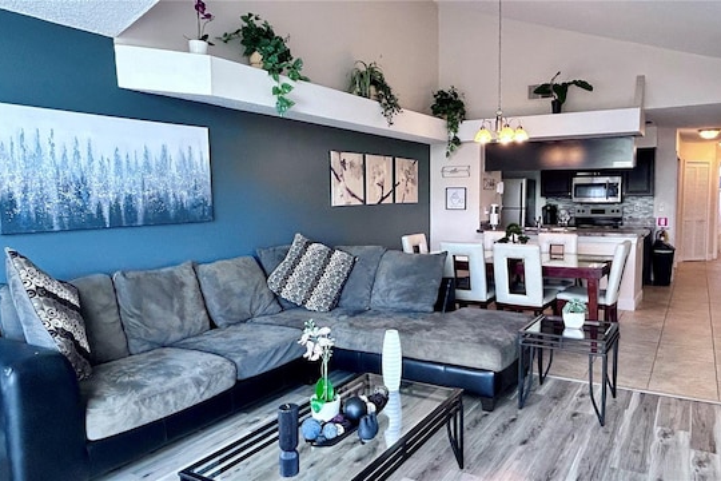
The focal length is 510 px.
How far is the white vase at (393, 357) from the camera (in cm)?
240.4
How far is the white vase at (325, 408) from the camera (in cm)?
212.1
